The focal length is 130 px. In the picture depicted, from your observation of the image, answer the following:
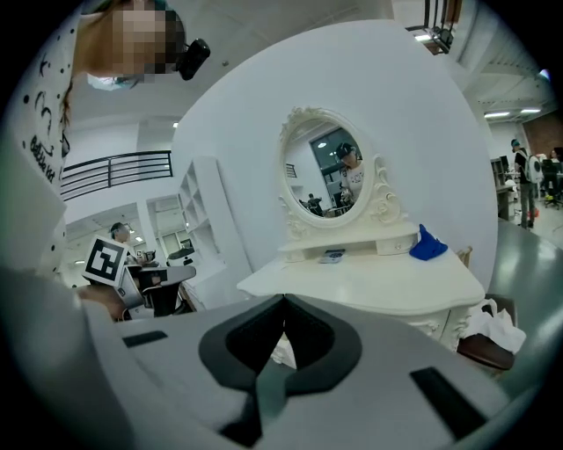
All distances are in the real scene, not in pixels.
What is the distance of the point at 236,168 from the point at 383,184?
44.77 inches

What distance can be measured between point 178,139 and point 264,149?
2680 mm

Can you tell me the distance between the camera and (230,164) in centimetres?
116.1

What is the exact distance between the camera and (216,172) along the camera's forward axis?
50.03 inches

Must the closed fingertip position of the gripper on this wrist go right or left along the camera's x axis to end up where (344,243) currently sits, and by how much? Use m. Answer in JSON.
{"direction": "right", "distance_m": 0.284}

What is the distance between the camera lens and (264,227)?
109.5 centimetres

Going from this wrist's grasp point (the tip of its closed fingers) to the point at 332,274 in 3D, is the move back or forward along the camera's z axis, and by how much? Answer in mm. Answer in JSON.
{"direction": "forward", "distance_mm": 410}

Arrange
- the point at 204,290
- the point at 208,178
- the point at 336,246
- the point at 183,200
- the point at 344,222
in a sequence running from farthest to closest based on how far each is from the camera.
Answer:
1. the point at 183,200
2. the point at 208,178
3. the point at 204,290
4. the point at 336,246
5. the point at 344,222

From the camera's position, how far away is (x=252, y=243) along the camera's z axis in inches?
49.59

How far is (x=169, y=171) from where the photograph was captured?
2669 millimetres

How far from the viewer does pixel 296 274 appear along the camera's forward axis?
63.1 cm

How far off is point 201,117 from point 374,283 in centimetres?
243.6

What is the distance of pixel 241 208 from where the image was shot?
122.1 cm

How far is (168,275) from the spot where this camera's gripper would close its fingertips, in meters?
0.20

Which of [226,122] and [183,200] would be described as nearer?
[226,122]

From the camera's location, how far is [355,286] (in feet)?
1.30

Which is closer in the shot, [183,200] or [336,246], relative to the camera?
[336,246]

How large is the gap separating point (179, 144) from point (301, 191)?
293.7 cm

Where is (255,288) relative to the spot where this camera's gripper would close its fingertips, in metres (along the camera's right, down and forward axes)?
(-0.133, 0.252, 0.517)

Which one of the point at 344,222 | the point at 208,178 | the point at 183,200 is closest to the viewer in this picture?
the point at 344,222

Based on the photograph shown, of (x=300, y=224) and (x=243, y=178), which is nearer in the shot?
(x=300, y=224)

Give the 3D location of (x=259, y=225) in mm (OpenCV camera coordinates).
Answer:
(-201, -19, 1122)

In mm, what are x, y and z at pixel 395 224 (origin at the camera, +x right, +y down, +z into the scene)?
(514, -15, 507)

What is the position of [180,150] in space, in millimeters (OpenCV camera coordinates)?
(-2010, -1511, 2006)

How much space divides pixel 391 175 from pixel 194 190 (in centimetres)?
165.0

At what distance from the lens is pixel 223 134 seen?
1131mm

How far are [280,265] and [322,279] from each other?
0.34 metres
